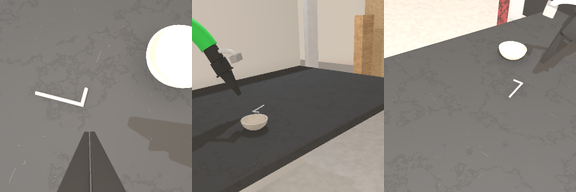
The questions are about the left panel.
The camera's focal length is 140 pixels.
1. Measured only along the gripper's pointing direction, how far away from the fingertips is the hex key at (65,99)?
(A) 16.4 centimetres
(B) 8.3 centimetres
B
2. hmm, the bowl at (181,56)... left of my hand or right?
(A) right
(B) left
A
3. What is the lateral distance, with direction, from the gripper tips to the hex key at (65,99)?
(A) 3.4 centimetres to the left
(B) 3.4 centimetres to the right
A
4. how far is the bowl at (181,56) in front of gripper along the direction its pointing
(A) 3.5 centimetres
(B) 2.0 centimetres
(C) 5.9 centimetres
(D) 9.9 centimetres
D
